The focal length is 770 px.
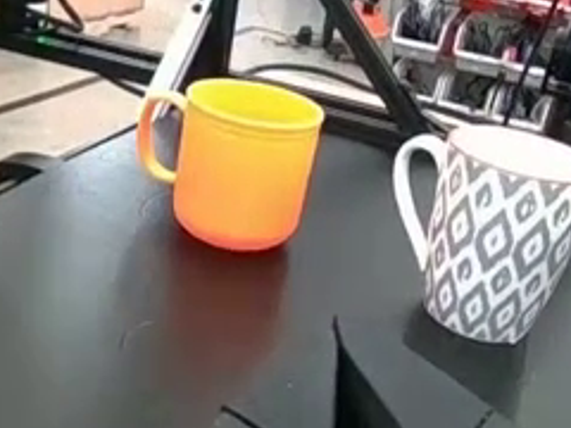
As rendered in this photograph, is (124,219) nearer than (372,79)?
Yes

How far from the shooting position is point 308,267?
0.496m

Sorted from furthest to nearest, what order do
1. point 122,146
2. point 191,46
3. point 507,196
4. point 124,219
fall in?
point 191,46, point 122,146, point 124,219, point 507,196

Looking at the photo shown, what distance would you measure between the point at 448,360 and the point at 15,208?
29.0 centimetres

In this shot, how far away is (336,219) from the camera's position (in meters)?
0.571

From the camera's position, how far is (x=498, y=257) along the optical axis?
425 millimetres

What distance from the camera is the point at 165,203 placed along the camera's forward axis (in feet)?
1.791

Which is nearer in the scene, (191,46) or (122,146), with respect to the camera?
(122,146)

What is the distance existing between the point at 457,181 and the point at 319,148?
0.295 meters

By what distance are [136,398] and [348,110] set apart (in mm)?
512

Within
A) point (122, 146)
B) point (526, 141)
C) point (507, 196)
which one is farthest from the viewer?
point (122, 146)

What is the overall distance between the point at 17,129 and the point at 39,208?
91.98 inches

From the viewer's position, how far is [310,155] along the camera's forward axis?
0.489m

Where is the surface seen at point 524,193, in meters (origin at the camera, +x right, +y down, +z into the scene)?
(0.124, -0.011, 0.407)

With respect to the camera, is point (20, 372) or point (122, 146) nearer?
point (20, 372)

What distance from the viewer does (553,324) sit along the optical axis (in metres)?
0.483

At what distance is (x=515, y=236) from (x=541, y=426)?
0.099 meters

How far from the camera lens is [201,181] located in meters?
0.479

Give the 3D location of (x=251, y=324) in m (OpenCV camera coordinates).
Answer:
(-0.019, 0.061, 0.424)

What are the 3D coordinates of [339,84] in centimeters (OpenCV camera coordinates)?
(6.0, -14.9, 88.8)

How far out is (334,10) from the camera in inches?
29.21

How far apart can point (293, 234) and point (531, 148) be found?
0.550ft

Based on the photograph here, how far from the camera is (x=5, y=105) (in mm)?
2903
